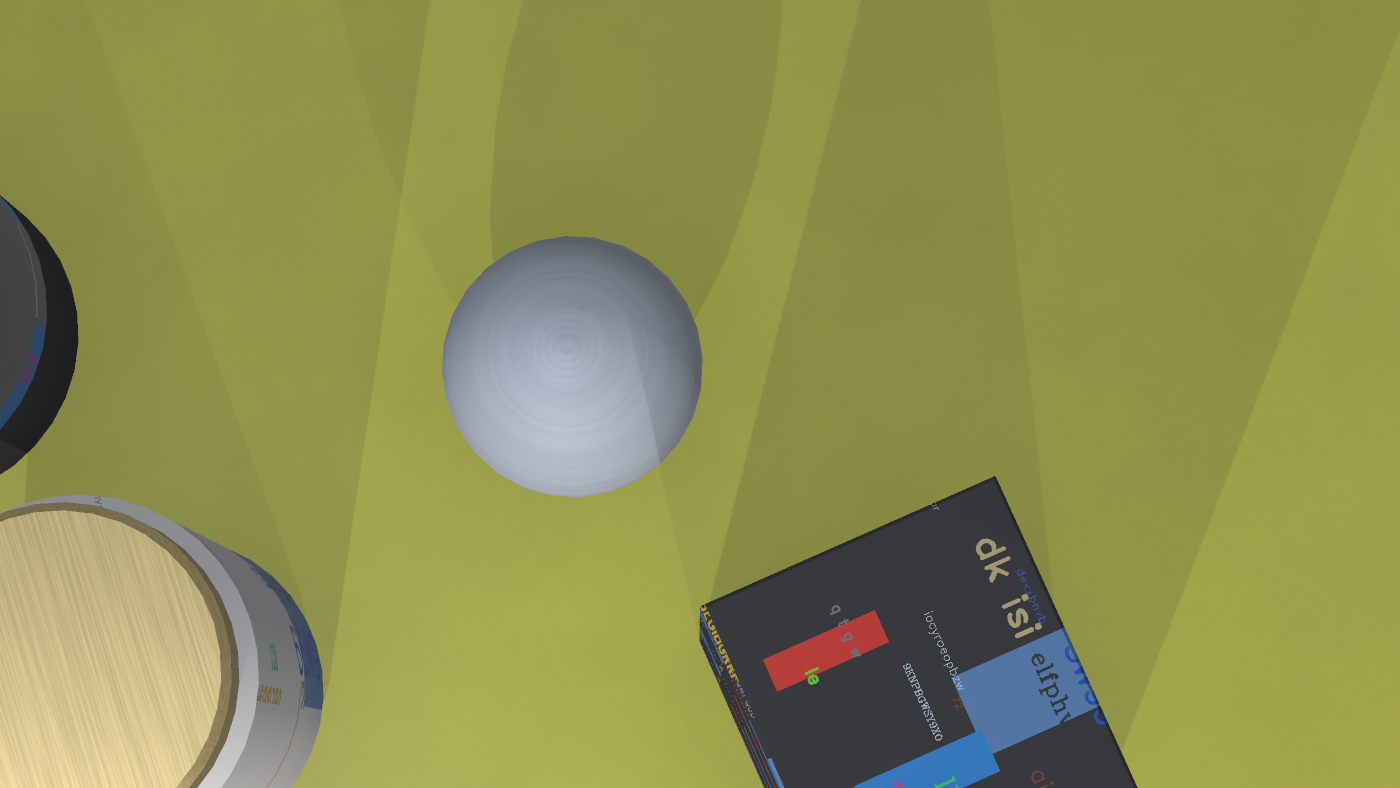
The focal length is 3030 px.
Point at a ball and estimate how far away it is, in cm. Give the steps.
Location: (572, 366)
Edge pixels: (499, 260), (647, 472)
Size in the image = sqrt((647 - 499)^2 + (472 - 260)^2) = 259 px
True size: about 6.5 cm
Distance = focal length * true size / size in the image = 3030 * 6.5 / 259 = 76.0 cm
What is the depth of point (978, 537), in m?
0.64
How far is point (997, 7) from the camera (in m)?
0.82
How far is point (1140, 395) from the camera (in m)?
0.81
